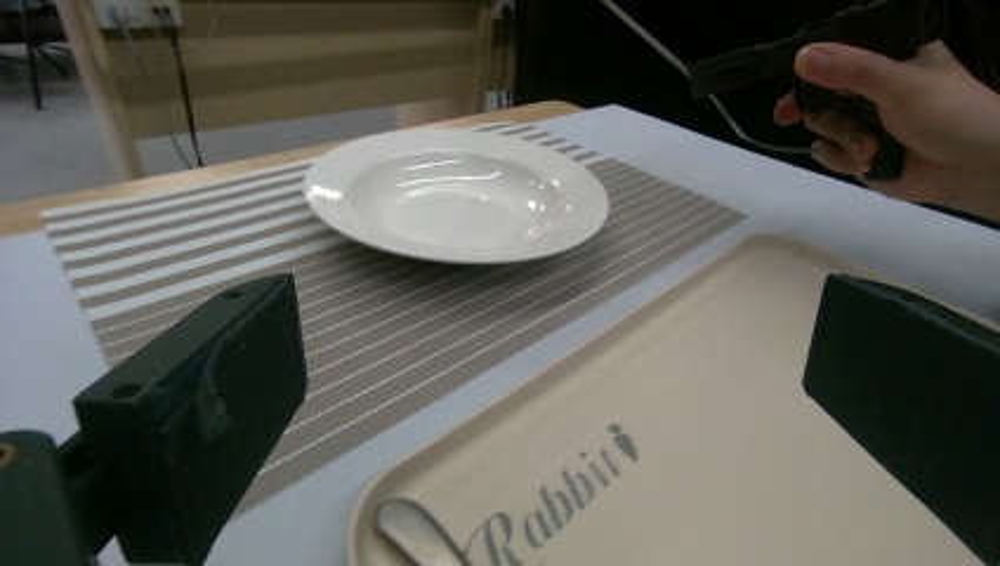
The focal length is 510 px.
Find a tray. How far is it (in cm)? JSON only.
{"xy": [661, 456], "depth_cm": 22.9}
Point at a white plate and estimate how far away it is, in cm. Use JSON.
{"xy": [442, 194], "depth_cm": 41.1}
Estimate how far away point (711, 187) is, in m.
0.498
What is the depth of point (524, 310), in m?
0.311
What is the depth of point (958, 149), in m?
0.296
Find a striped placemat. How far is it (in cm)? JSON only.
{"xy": [413, 324], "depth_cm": 29.0}
